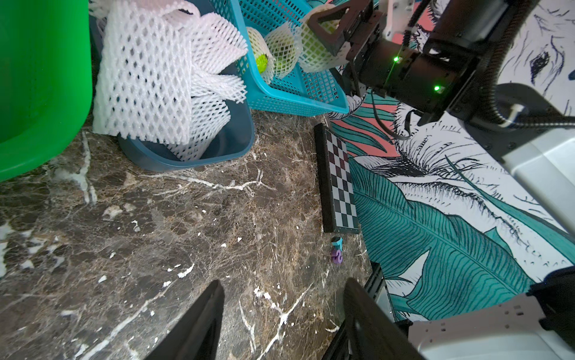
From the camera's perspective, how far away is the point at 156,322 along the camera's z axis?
214 mm

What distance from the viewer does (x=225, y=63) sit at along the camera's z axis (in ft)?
0.823

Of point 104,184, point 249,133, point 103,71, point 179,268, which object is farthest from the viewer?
point 249,133

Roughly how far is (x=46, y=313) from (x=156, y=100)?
185 mm

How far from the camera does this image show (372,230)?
706mm

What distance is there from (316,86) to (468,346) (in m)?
0.563

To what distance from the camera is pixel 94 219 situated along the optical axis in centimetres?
19.7

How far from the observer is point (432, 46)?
222mm

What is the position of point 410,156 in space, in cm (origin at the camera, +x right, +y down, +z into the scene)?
(38.9, -5.3, 61.2)

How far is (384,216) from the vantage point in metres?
0.675

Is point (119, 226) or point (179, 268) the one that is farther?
point (179, 268)

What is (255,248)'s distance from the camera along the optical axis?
1.089ft

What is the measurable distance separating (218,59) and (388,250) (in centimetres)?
71.8

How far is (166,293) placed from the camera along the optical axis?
22.6 centimetres

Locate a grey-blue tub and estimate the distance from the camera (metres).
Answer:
[217, 149], 0.312 metres

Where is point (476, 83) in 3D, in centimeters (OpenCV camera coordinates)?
(18.8, -8.3, 19.5)

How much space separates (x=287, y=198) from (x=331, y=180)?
0.531ft

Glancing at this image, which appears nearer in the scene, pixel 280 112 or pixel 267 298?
pixel 267 298
